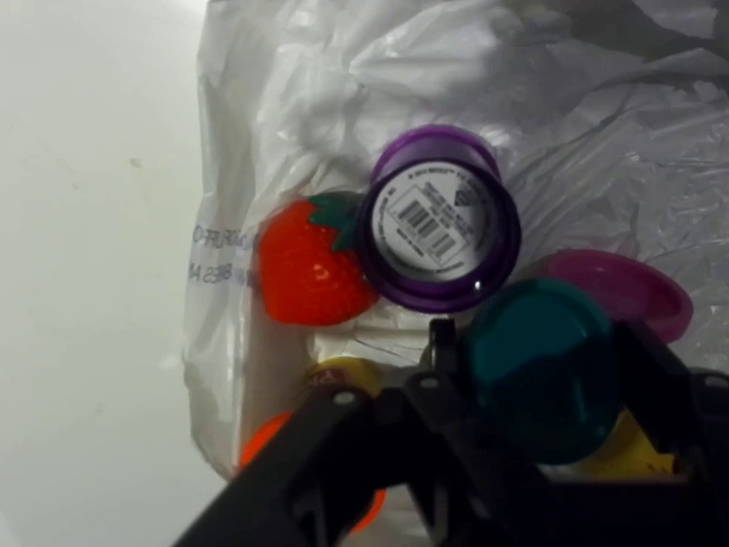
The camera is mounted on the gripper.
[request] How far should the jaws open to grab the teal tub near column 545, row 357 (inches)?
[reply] Just about 1.6 in.
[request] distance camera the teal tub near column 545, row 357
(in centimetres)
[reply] 15.3 cm.
